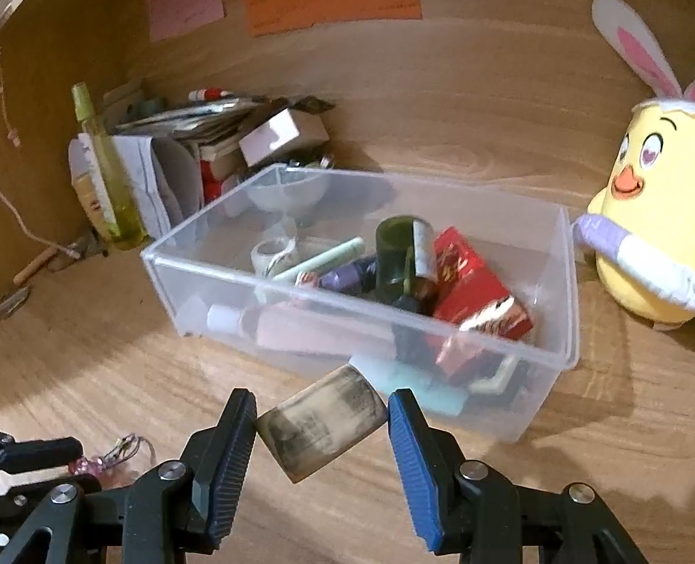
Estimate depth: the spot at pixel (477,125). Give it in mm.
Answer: approximately 341 mm
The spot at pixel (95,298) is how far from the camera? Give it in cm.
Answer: approximately 32.9 cm
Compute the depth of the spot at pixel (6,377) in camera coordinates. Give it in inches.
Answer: approximately 9.3 in
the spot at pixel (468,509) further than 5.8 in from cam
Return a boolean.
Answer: false
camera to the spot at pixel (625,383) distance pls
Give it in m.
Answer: approximately 0.195 m
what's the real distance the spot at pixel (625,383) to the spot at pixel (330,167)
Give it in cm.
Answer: approximately 33.8 cm
